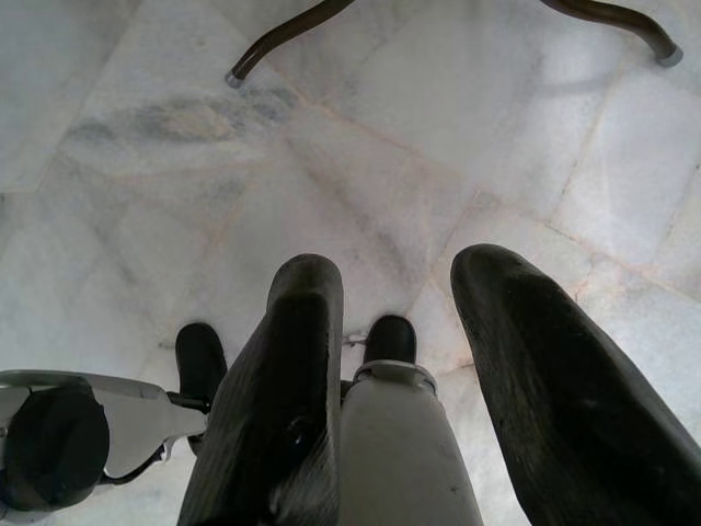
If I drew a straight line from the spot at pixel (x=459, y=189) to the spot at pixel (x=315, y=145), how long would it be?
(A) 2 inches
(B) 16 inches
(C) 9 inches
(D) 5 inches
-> C
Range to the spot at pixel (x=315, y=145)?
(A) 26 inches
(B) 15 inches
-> A
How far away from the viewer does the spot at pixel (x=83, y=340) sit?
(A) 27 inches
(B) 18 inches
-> A
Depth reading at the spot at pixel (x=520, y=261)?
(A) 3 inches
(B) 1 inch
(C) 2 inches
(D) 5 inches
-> A
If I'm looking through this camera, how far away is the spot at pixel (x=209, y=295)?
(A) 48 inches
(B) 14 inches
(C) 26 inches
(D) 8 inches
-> C
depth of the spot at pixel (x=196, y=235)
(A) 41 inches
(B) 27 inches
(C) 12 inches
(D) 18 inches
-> B
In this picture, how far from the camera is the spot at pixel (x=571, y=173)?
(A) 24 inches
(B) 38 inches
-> A
